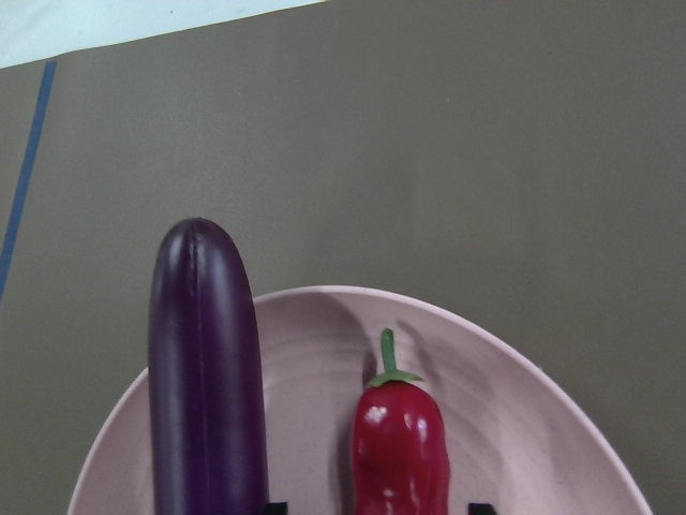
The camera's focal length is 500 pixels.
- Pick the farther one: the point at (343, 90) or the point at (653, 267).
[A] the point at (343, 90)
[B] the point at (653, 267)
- [A] the point at (343, 90)
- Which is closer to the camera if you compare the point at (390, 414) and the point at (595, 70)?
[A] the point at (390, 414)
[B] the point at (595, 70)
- [A] the point at (390, 414)
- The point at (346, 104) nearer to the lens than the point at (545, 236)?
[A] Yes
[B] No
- [B] No
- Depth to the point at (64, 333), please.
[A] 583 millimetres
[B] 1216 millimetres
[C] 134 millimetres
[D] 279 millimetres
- [D] 279 millimetres
